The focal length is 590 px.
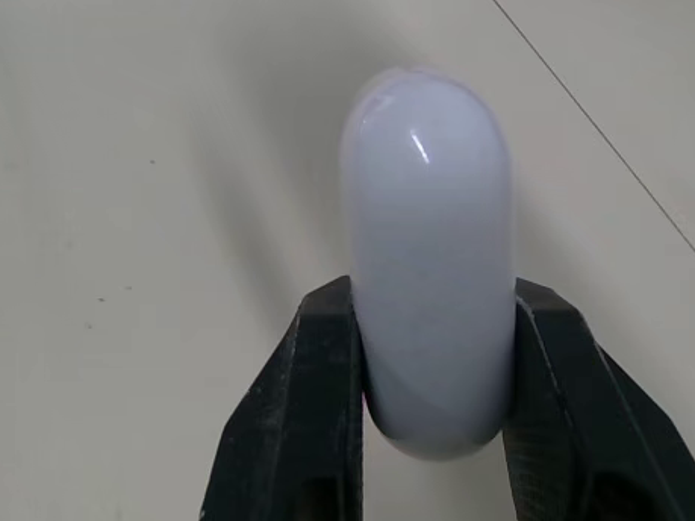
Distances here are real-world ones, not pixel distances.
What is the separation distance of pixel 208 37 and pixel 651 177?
20.7 cm

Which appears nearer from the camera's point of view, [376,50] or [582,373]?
[582,373]

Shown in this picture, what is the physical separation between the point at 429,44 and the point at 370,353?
235 mm

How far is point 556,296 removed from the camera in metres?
0.08

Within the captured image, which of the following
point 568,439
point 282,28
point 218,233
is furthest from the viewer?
point 282,28

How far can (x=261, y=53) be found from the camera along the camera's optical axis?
26.8 cm

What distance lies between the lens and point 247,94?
0.840 ft

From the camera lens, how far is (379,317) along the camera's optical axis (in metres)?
0.07

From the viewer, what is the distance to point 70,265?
21.5 cm

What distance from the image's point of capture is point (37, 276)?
8.38 inches

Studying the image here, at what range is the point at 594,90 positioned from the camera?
267mm

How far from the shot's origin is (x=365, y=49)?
0.27m

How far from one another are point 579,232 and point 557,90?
0.08 meters

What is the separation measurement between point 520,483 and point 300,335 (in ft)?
0.11

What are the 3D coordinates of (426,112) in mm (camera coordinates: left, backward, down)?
(-10, -72, -18)

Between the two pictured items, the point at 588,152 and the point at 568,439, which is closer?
the point at 568,439

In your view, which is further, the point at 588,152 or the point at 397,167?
the point at 588,152

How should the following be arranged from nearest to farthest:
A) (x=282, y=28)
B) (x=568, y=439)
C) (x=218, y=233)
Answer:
(x=568, y=439) → (x=218, y=233) → (x=282, y=28)

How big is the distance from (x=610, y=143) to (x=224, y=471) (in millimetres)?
239

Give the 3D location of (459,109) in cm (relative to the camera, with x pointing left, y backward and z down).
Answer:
(-1.4, -7.3, -1.9)

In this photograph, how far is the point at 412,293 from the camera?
0.234ft

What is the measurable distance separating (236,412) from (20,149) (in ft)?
0.71

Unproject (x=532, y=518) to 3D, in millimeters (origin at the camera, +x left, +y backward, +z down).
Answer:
(-23, -72, 31)
